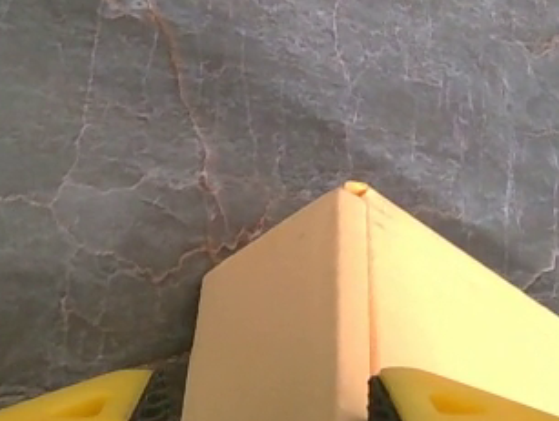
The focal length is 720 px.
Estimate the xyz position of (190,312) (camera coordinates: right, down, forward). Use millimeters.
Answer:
(-18, 20, 146)

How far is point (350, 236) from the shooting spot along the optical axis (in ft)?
0.393

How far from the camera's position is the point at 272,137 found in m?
0.155

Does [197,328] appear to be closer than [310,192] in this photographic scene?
Yes

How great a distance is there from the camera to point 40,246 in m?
0.128

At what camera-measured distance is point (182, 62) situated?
143 millimetres

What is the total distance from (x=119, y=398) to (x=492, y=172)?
140mm

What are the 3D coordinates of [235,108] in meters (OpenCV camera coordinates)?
(-0.009, -0.022, 0.150)

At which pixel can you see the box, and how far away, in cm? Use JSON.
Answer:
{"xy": [284, 339], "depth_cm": 11.3}

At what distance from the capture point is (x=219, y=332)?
5.05 inches

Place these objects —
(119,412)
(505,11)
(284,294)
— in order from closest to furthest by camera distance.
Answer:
(119,412)
(284,294)
(505,11)

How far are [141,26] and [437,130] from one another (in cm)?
8.3

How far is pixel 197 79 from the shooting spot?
0.474ft

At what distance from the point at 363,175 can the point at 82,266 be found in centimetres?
7.0

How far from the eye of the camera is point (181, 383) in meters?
0.144

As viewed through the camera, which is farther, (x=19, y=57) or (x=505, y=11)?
(x=505, y=11)

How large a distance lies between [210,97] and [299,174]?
0.027 meters

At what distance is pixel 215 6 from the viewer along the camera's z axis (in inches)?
5.76
